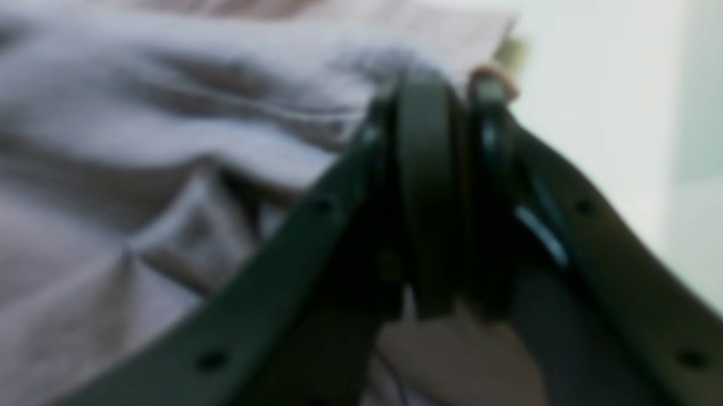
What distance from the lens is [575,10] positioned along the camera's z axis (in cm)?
25.5

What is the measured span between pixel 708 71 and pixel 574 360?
222 mm

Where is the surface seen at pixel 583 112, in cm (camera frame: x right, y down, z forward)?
(9.6, -3.9, 23.3)

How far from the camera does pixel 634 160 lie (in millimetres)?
221

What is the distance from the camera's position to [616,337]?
59 mm

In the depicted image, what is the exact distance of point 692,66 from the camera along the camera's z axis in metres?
0.236

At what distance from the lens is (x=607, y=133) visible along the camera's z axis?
8.95 inches

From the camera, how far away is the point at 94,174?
0.718ft

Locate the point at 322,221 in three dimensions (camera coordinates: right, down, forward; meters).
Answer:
(-0.005, 0.002, 0.084)

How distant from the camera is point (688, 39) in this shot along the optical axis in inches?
9.53

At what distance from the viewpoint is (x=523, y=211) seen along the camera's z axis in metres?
0.084

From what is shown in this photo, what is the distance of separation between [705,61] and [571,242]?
0.720ft

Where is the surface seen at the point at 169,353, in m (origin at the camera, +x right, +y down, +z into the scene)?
(-0.019, 0.015, 0.064)

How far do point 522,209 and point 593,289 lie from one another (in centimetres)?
2.1

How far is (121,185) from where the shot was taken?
8.56 inches
